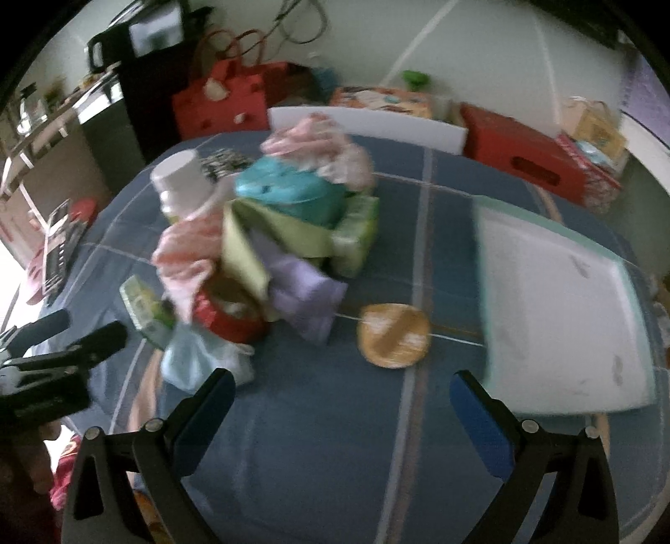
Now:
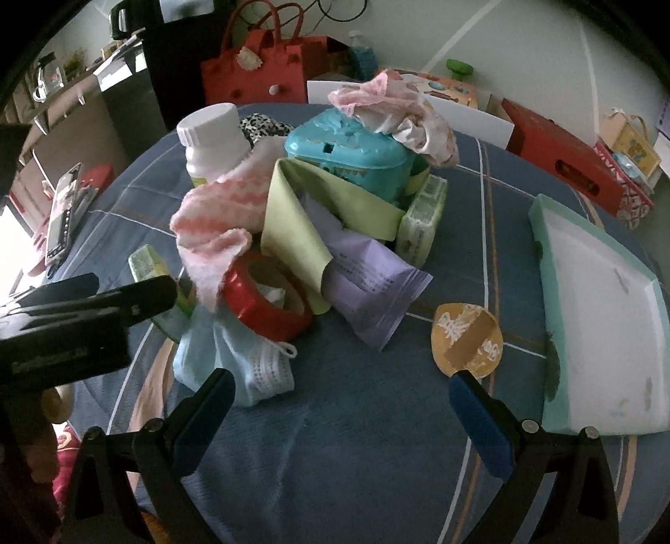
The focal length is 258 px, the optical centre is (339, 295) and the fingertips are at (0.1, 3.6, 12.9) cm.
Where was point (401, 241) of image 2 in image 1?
[332, 257]
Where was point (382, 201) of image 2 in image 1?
[312, 227]
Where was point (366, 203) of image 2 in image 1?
[298, 230]
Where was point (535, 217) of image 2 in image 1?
[473, 217]
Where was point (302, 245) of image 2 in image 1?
[249, 268]
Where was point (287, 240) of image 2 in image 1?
[239, 265]
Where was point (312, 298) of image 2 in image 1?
[265, 308]
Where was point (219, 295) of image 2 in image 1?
[192, 311]
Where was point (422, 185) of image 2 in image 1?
[349, 207]
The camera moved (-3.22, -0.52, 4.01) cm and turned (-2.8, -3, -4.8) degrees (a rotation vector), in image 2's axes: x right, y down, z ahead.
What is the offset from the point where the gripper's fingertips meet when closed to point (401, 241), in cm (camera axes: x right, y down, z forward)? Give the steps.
In image 1: (332, 257)
Lens distortion: small
Without the rotation = (332, 257) rotated by (2.8, 3, 4.8) degrees = (349, 244)
Shift in x = 349 - 401 = -52 px
Pixels from centre = 349 - 339 = 10 px
Depth = (focal length * move right - pixels from centre * move ahead) / shift = (258 * (-3.22) - 10 * 4.01) / (-52) = (-830.76 - 40.1) / (-52) = -870.86 / (-52) = 16.7 cm
Right of the camera ≈ 4.2 cm
Down from the camera ≈ -3.6 cm
Offset = (right, down, depth) - fingertips = (4.2, -3.6, 16.7) - (0.1, 3.6, 12.9) = (4.1, -7.2, 3.8) cm
Between the fingers? no
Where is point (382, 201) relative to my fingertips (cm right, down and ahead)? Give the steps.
In image 1: (312, 227)
Lens distortion: too large to triangulate
Depth ≈ 15.3 cm
Right of the camera ≈ 2.7 cm
Down from the camera ≈ -5.9 cm
Offset = (right, down, depth) - fingertips = (2.7, -5.9, 15.3) - (0.1, 3.6, 12.9) = (2.6, -9.5, 2.4) cm
Between the fingers? no
